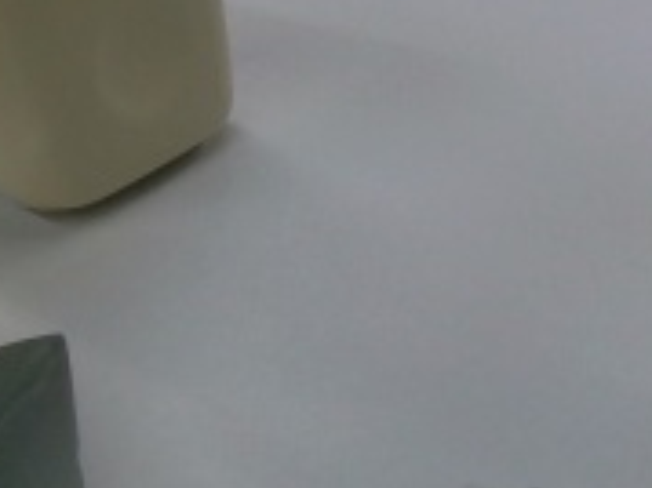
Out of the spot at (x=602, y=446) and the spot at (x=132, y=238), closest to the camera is the spot at (x=602, y=446).
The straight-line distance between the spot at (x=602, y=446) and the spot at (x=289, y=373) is 7.1 cm.
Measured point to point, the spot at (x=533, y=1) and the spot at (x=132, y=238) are 21.2 cm apart.
